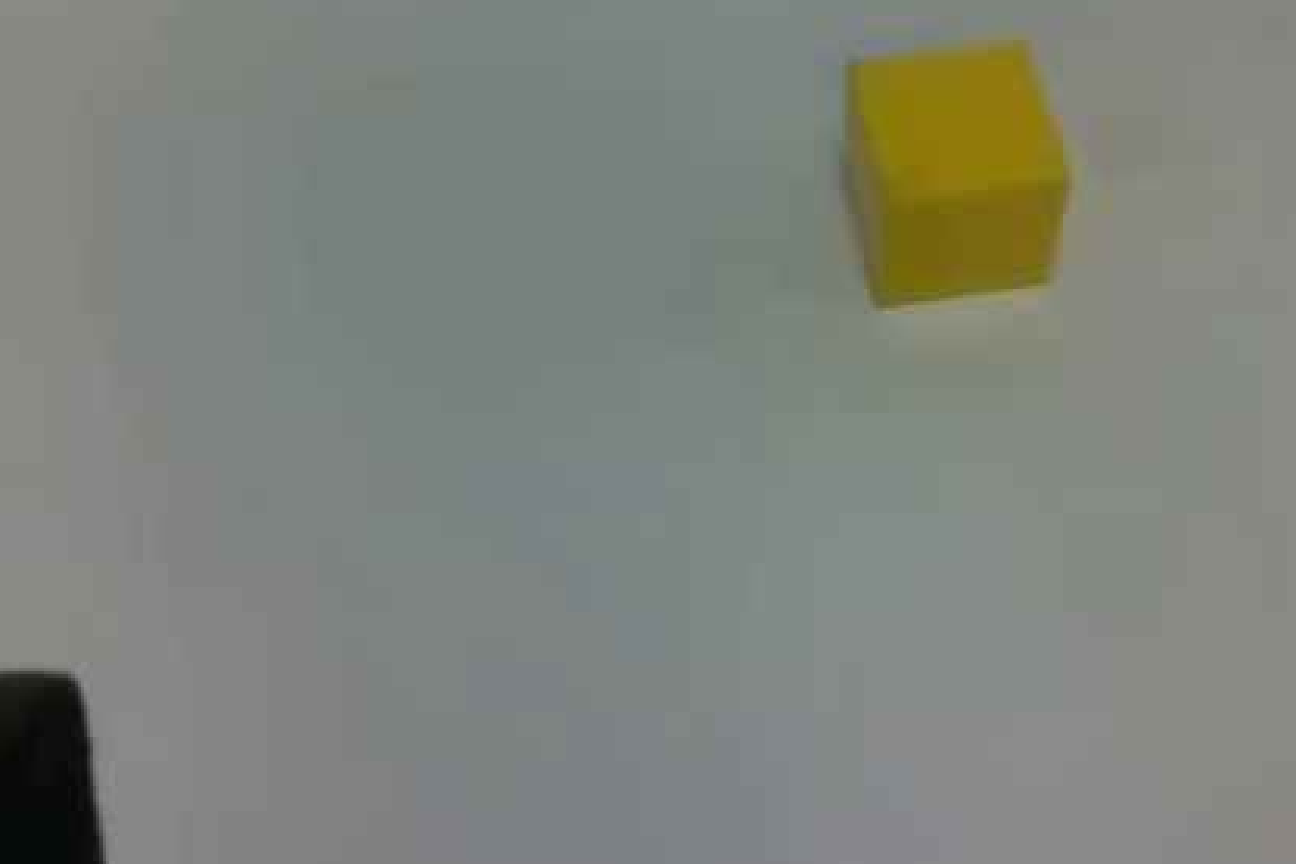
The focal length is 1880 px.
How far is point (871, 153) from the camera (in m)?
0.399
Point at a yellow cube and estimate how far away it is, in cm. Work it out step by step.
Location: (958, 178)
Endpoints: (939, 51), (975, 291)
Size in the image = √((975 - 939)² + (291 - 51)²) = 243 px
Real size ≈ 5.3 cm
Depth = focal length · real size / size in the image = 1880 · 5.3 / 243 = 41.0 cm
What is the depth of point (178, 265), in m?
0.427
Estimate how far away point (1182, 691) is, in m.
0.369
